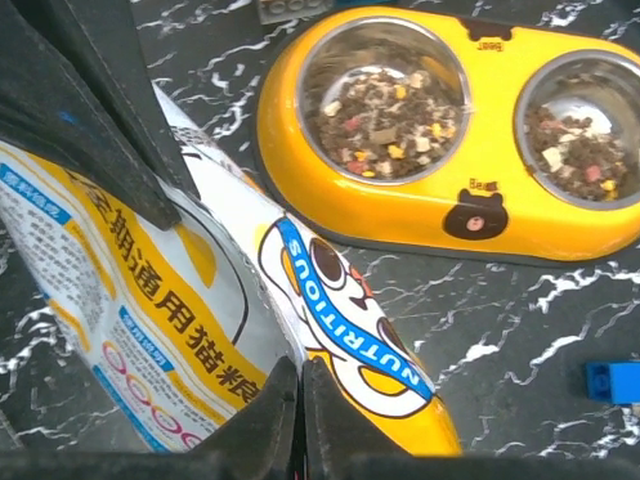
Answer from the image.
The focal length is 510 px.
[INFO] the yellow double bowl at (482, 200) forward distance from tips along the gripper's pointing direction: 0.233 meters
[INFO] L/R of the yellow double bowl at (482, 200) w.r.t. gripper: right
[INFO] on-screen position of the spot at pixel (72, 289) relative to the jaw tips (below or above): above
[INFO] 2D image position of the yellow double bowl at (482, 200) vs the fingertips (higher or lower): higher
